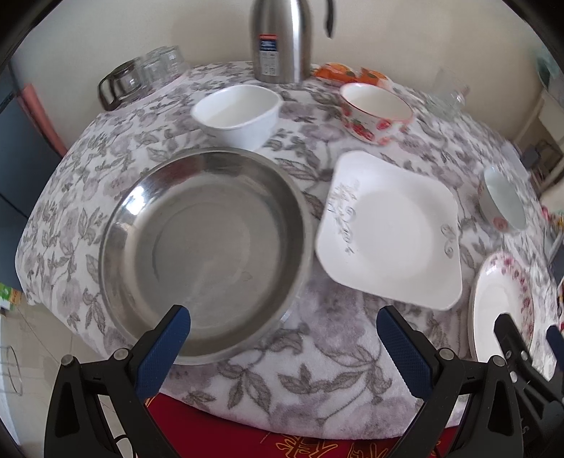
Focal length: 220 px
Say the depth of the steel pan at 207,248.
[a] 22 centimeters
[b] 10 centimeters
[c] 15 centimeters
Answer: a
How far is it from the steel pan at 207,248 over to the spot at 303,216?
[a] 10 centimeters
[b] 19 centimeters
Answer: a
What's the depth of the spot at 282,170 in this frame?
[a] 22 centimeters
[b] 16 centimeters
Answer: a
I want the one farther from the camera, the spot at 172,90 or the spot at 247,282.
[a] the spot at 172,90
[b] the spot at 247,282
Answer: a
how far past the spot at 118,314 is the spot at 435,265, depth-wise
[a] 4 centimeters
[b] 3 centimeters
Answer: a
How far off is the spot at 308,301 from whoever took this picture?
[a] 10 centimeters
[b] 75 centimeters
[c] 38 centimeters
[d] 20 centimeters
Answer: d
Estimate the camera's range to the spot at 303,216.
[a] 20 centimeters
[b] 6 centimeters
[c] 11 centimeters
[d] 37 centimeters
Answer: a
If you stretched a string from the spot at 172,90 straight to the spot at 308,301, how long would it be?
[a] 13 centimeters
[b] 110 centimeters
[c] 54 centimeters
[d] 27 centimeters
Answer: c
